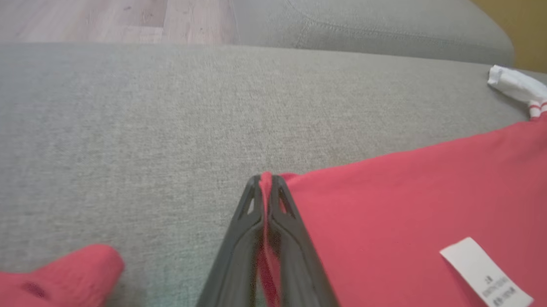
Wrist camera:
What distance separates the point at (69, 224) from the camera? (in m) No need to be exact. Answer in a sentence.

The distance from the camera to the point at (69, 224) comes out to 0.10 m.

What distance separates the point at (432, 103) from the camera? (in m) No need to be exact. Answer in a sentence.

The distance from the camera to the point at (432, 103) comes out to 0.20 m.

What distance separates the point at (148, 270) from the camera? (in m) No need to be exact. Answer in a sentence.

The distance from the camera to the point at (148, 270) comes out to 0.09 m.

